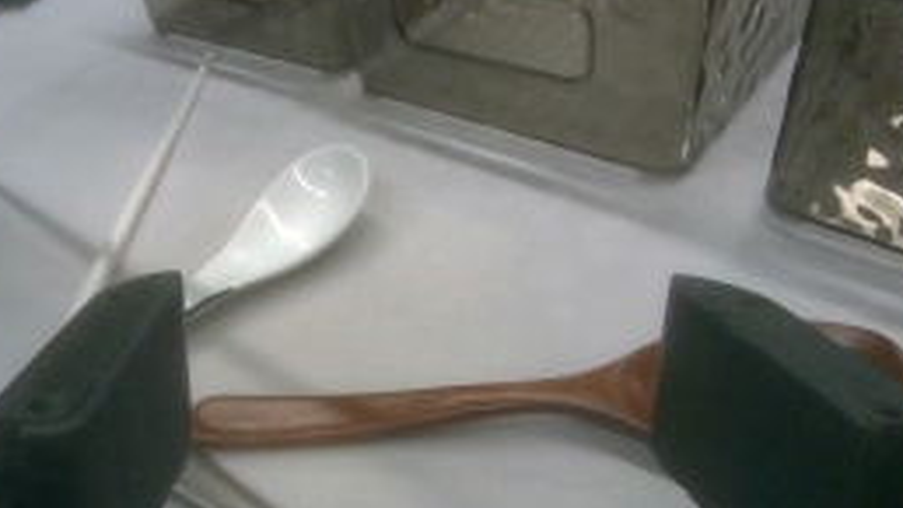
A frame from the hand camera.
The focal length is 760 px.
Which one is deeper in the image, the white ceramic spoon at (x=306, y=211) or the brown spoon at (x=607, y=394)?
The more distant is the white ceramic spoon.
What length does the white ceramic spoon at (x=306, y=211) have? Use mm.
Around 72 mm long.
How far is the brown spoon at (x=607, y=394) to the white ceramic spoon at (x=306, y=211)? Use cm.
About 12.5 cm apart.
